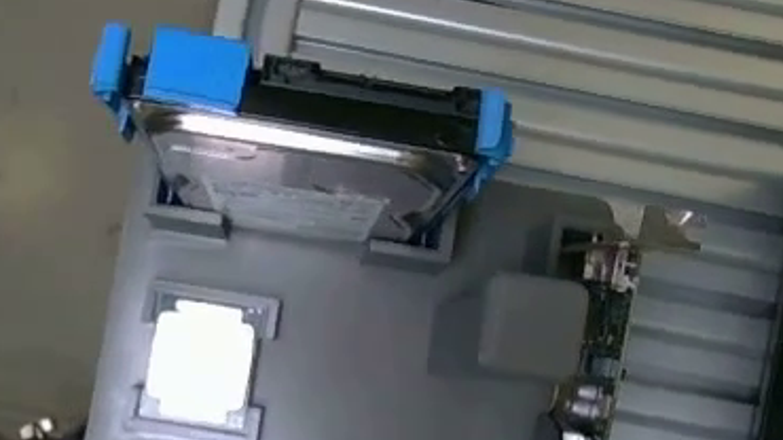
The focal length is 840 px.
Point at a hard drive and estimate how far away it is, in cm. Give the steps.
Pixel: (299, 149)
Opposite edges: (112, 109), (486, 181)
Span in the image = √((486 − 112)² + (181 − 109)²) = 381 px
True span ≈ 11.2 cm
Depth = focal length × true span ÷ span in the image = 840 × 11.2 ÷ 381 = 24.7 cm
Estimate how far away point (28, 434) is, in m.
0.846
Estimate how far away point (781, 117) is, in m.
0.382
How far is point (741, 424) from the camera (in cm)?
37.6
